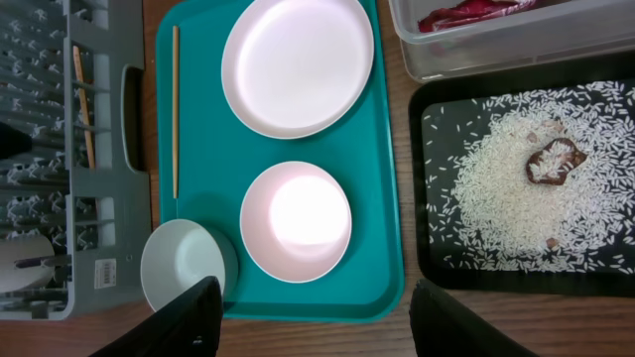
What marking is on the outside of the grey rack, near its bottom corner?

A white label that looks like a barcode

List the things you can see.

Grey rack, teal tray, oval plate, round dish, cup, thin sticks, clear container with a red packet, black tray, white grains, brown lump

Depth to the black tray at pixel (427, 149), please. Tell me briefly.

Somewhere near 32.8 cm.

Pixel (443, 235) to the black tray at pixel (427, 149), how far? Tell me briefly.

About 8.8 cm.

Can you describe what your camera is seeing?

I'm looking down at a wooden surface with a teal tray holding pale dishes, a cup and a stick, next to a grey dish rack, a clear container and a black tray scattered with white grains.

